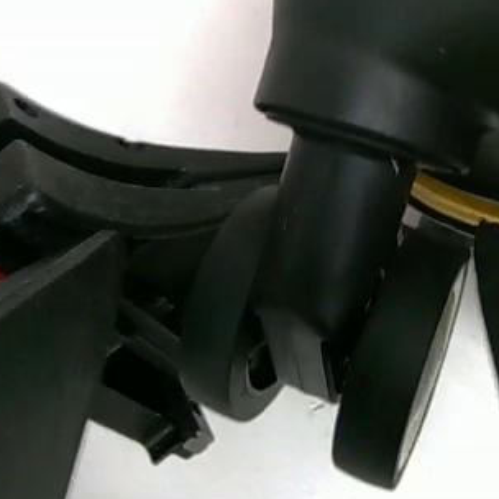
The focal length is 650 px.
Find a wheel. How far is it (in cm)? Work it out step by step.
Pixel: (399, 355)
Opposite edges: (358, 477), (439, 234)
Size in pixels = sqrt((439 - 358)^2 + (477 - 234)^2) = 256 px
True size ≈ 5.7 cm
Depth = focal length * true size / size in pixels = 650 * 5.7 / 256 = 14.5 cm
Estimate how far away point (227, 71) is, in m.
0.363
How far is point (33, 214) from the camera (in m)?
0.137
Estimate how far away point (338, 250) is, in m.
0.129
